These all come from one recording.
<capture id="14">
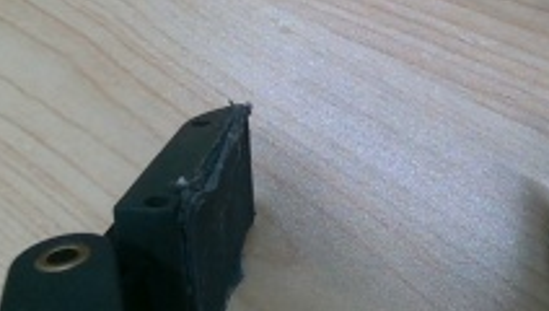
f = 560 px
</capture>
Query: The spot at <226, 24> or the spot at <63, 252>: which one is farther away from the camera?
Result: the spot at <226, 24>
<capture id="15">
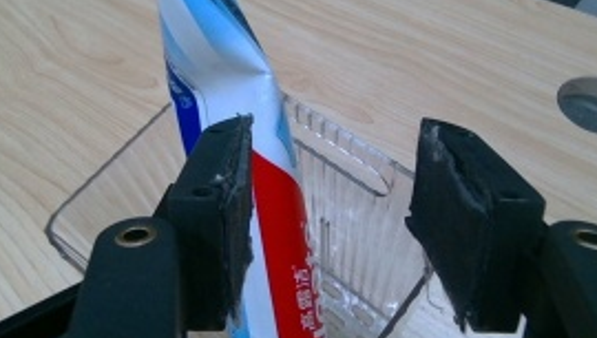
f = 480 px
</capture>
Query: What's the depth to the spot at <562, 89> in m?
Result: 0.317 meters
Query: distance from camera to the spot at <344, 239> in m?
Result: 0.217 meters
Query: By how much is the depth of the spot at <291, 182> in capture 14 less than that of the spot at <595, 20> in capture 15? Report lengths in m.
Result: 0.236 meters
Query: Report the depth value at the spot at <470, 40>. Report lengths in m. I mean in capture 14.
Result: 0.121 meters
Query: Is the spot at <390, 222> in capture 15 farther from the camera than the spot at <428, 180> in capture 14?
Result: yes
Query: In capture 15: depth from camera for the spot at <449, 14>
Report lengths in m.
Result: 0.363 meters
